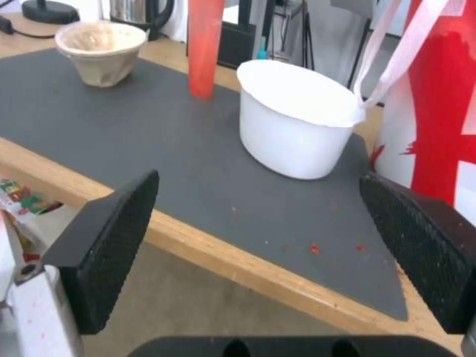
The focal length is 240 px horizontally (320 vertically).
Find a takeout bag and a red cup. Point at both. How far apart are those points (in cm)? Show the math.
Takeout bag: at (425, 148), depth: about 28.6 cm
Red cup: at (202, 67), depth: about 52.9 cm
Offset in the image plane: about 34.3 cm
Depth offset = 52.9 - 28.6 = 24.3 cm
Straight-line distance = sqrt(offset in the image plane^2 + depth offset^2) = sqrt(34.3^2 + 24.3^2) = 42.0 cm
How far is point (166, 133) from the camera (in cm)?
42.9
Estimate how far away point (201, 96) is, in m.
0.563
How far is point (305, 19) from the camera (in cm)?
243.2
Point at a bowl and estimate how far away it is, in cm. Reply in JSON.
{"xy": [96, 41], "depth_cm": 55.9}
